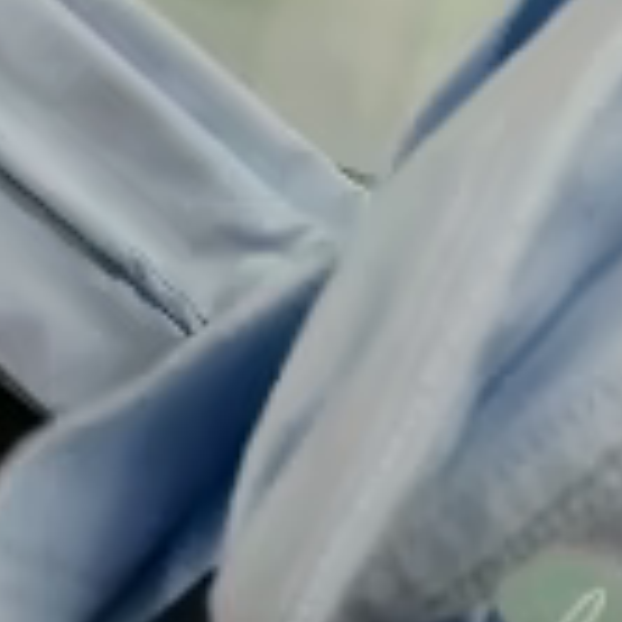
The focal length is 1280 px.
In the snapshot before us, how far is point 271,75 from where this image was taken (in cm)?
39.5

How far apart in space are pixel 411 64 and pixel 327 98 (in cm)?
2.7

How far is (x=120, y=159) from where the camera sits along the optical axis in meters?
0.40

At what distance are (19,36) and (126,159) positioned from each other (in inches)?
1.95

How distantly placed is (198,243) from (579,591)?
0.525ft

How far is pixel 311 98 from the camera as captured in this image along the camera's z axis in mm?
395

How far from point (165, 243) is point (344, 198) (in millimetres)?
57

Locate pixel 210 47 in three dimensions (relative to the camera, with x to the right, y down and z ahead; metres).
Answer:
(-0.031, -0.081, 0.395)

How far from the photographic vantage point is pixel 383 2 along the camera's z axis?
391 millimetres

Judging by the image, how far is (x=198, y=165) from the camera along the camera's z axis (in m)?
0.40

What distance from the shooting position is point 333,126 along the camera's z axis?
0.40 meters

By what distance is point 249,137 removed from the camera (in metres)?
0.40

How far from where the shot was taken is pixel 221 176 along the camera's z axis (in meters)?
0.40

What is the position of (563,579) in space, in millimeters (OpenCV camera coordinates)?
(78, 84, 401)

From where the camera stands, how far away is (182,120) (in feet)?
1.30

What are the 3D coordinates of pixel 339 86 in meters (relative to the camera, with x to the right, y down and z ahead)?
(0.008, -0.068, 0.395)

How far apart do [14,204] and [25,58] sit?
0.04 meters
